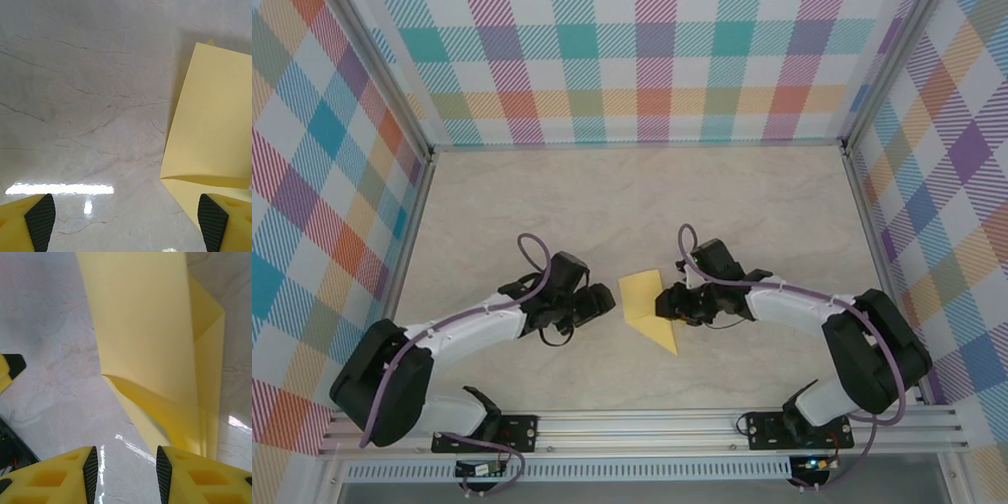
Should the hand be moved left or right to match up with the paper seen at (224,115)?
Right, as far as I can tell.
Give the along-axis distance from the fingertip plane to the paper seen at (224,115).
87 mm in the pointing direction.
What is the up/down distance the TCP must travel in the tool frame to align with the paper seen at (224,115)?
Jog 6 mm up.
